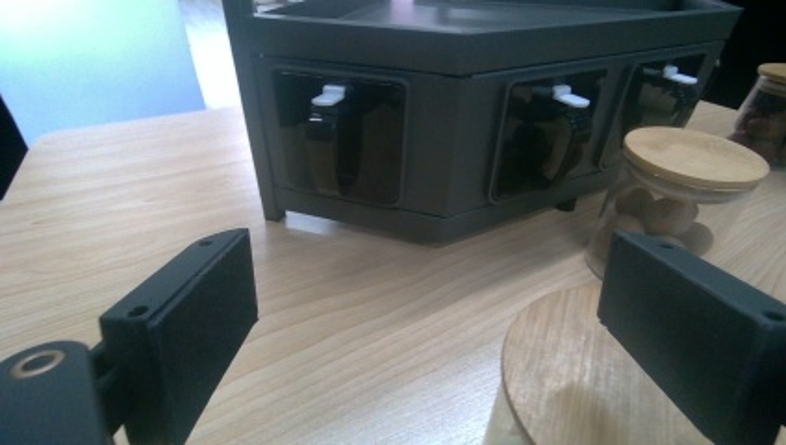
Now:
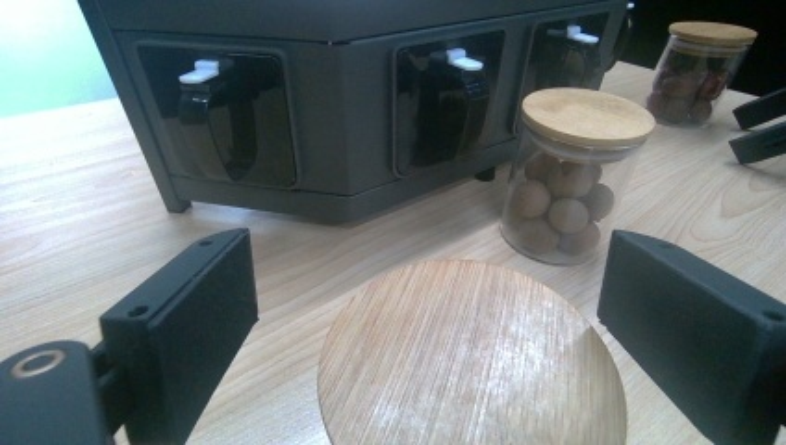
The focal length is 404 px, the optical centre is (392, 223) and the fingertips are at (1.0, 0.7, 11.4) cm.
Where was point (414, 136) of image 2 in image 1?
[507, 164]
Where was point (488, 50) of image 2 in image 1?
[592, 88]
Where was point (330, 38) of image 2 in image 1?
[454, 71]
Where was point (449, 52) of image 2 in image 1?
[555, 88]
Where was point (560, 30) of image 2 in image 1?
[657, 70]
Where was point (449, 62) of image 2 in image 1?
[554, 97]
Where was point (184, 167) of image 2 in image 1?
[290, 180]
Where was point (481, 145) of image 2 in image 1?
[568, 176]
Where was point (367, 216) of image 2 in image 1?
[456, 237]
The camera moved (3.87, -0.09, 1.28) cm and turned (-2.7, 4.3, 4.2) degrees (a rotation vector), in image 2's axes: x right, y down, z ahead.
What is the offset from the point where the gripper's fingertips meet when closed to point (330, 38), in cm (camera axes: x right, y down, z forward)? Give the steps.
In image 1: (454, 71)
Lens distortion: small
With the camera's turn undone = (454, 71) rotated by (2.7, -4.3, -4.2) degrees = (412, 47)
Disparity in x = 412 − 330 = 82 px
Pixels from centre = 412 − 392 = 20 px
Depth = (focal length × move right − pixels from centre × move ahead) / disparity = (404 × 3.87 − 20 × 1.28) / 82 = (1563.48 − 25.6) / 82 = 1537.88 / 82 = 18.8 cm
Right of the camera = (x − centre x) × depth / focal length = (330 − 392) × 18.8 / 404 = -2.9 cm
Down from the camera = (y − centre y) × depth / focal length = (38 − 223) × 18.8 / 404 = -8.6 cm
Offset = (right, down, depth) − fingertips = (-2.9, -8.6, 18.8) − (1.0, 0.7, 11.4) = (-3.9, -9.3, 7.4) cm
Is that point where the fingertips would close? no
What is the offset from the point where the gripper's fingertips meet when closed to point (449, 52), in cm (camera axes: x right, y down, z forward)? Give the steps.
In image 1: (555, 88)
Lens distortion: small
With the camera's turn undone = (555, 88) rotated by (2.7, -4.3, -4.2) degrees = (512, 60)
Disparity in x = 512 − 449 = 63 px
Pixels from centre = 512 − 392 = 120 px
Depth = (focal length × move right − pixels from centre × move ahead) / disparity = (404 × 3.87 − 120 × 1.28) / 63 = (1563.48 − 153.6) / 63 = 1409.88 / 63 = 22.4 cm
Right of the camera = (x − centre x) × depth / focal length = (449 − 392) × 22.4 / 404 = 3.2 cm
Down from the camera = (y − centre y) × depth / focal length = (52 − 223) × 22.4 / 404 = -9.5 cm
Offset = (right, down, depth) − fingertips = (3.2, -9.5, 22.4) − (1.0, 0.7, 11.4) = (2.2, -10.2, 11.0) cm
Is that point where the fingertips would close? no
